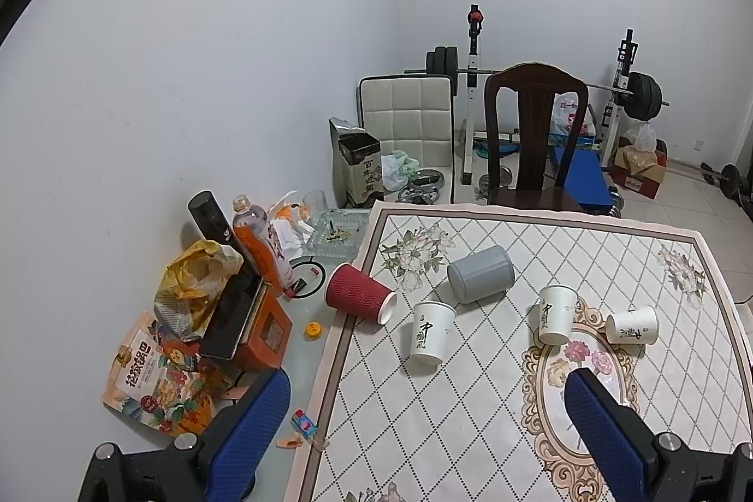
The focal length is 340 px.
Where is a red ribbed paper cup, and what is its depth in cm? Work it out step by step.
Position in the image: (350, 291)
Opposite edges: (353, 314), (368, 277)
Size in pixels = sqrt((368 - 353)^2 + (314 - 277)^2) = 40 px
True size: about 7.3 cm
Distance = focal length * true size / size in pixels = 340 * 7.3 / 40 = 62.0 cm
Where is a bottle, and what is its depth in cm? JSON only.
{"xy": [253, 230], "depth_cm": 54.0}
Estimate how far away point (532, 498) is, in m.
0.392
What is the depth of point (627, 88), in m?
1.662
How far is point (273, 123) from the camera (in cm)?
76.1
